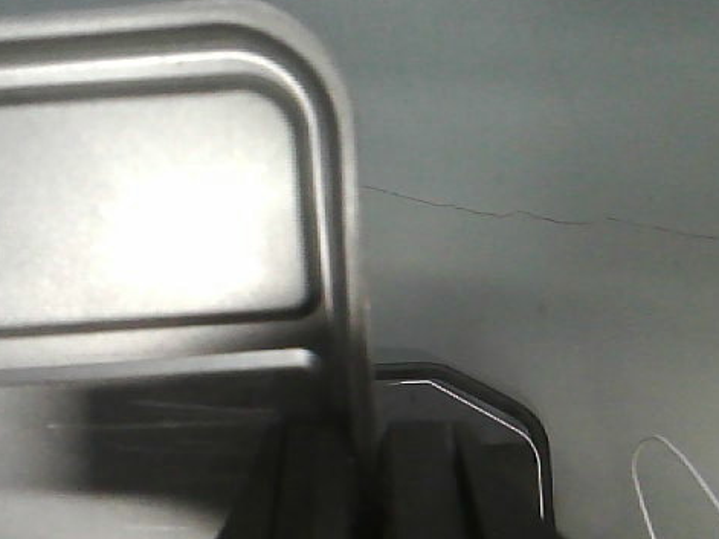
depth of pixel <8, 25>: 0.116 meters
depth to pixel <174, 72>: 0.119 meters
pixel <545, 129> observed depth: 0.994 meters
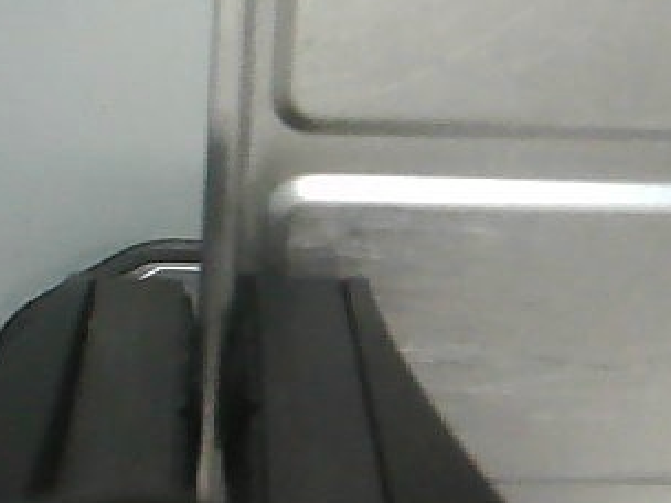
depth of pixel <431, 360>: 0.157 meters
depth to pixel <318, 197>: 0.148 meters
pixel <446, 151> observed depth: 0.151 meters
